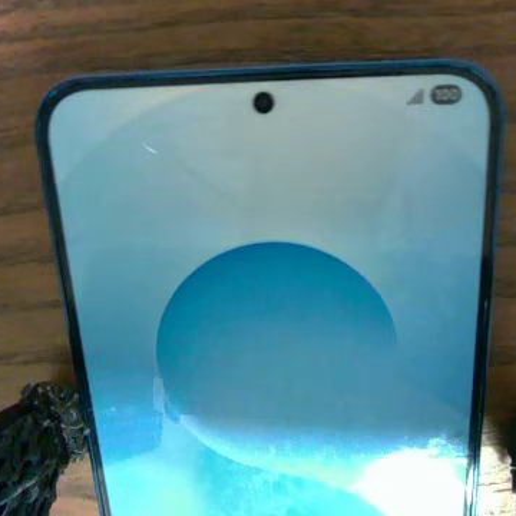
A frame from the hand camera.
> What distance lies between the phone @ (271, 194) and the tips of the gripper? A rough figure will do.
0.05 metres.
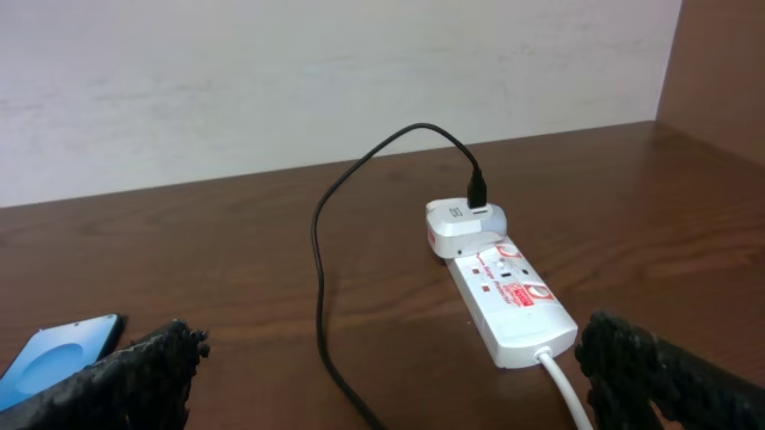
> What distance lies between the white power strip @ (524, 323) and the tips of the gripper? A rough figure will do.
0.22 metres.
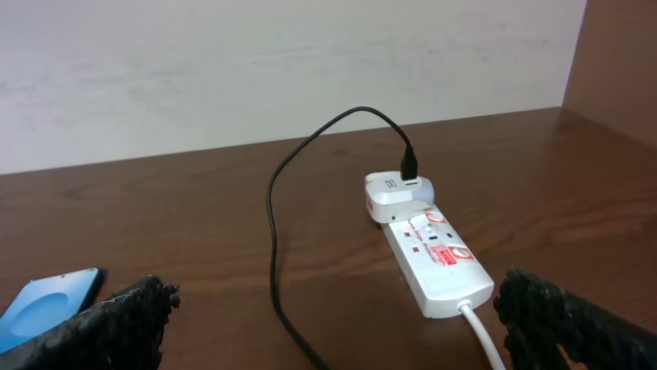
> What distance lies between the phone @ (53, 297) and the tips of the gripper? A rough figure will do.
0.35 metres.
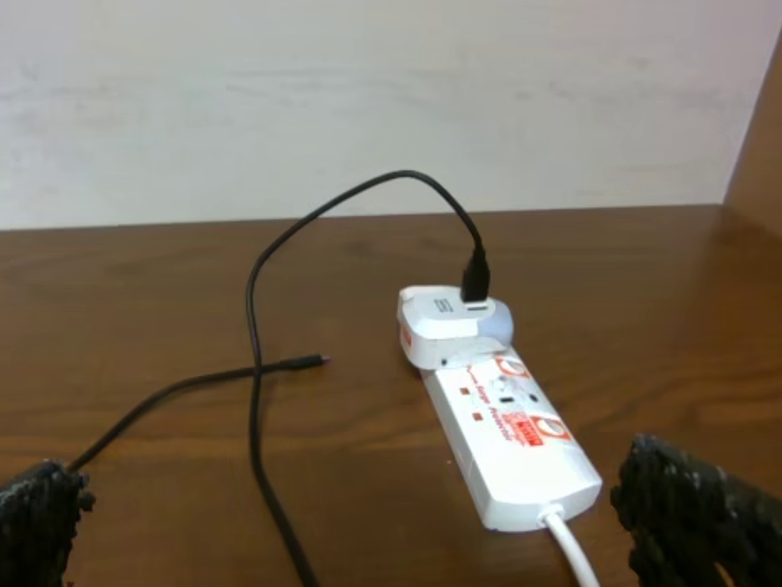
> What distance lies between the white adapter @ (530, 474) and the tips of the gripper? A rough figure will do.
0.21 metres.
